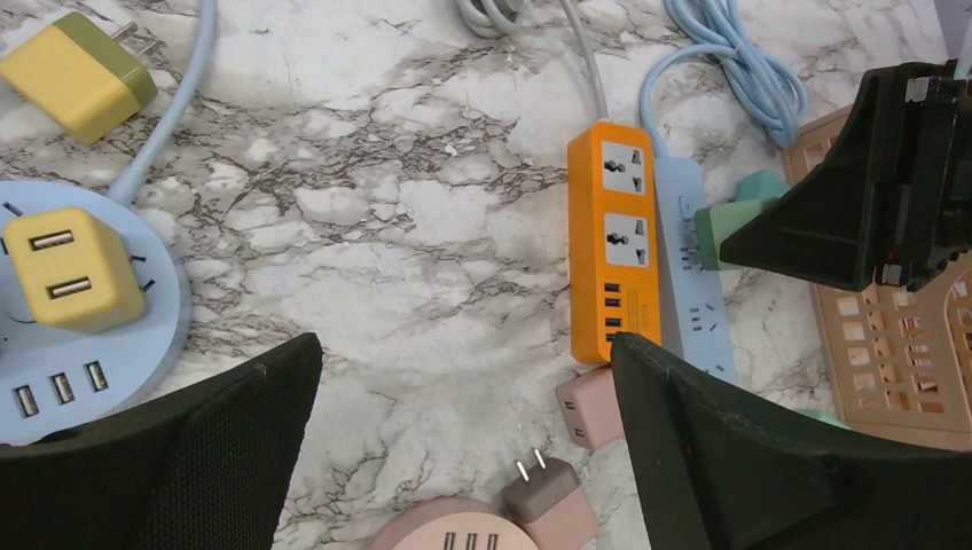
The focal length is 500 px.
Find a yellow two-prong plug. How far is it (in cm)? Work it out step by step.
Position in the image: (65, 246)
Edges: (51, 211), (97, 332)
Size in pixels = sqrt((97 - 51)^2 + (332 - 211)^2) = 129 px
Actual size ≈ 4.8 cm
Distance = focal length * actual size / size in pixels = 500 * 4.8 / 129 = 18.6 cm
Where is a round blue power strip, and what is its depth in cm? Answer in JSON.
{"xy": [112, 363], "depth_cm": 21.0}
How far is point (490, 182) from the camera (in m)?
0.326
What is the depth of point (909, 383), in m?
0.366
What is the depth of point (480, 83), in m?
0.335
